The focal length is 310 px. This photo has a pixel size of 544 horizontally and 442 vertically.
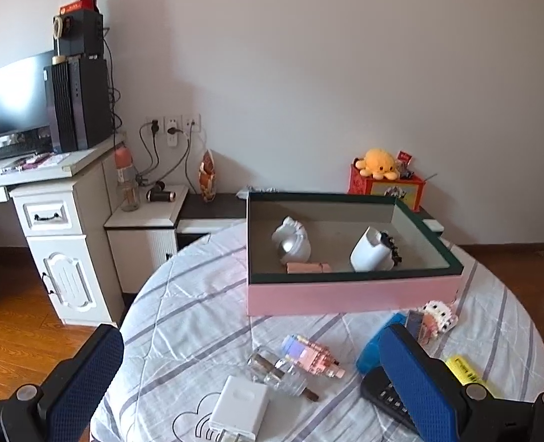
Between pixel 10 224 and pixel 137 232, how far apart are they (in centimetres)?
121.3

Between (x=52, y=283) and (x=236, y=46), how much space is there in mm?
1299

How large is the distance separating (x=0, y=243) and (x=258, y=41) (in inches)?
81.69

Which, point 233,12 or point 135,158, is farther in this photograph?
point 135,158

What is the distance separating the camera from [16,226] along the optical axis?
1492 mm

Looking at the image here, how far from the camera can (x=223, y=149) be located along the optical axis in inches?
56.24

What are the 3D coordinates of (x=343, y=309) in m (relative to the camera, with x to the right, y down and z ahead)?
(0.086, 0.104, 0.353)

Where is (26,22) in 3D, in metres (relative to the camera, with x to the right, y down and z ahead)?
(-1.245, -1.082, 0.970)

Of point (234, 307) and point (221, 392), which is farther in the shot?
point (234, 307)

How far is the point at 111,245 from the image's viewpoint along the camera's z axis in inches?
45.46

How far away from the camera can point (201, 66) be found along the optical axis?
1.246 m

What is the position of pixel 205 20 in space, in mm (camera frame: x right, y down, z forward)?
(-278, -905, 1152)

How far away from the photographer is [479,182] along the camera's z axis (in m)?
1.640

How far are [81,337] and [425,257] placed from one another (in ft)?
4.379

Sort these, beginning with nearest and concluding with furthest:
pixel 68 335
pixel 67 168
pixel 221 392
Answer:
pixel 221 392
pixel 67 168
pixel 68 335

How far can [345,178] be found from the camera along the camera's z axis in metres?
1.553

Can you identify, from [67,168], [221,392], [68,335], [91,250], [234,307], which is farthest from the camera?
[68,335]

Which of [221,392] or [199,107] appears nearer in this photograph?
[221,392]

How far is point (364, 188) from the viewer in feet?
4.486

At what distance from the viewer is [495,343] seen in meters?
0.292

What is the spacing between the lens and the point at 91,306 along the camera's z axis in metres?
1.098

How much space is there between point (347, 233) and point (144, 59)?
123.5cm

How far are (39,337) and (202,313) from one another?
4.156 ft
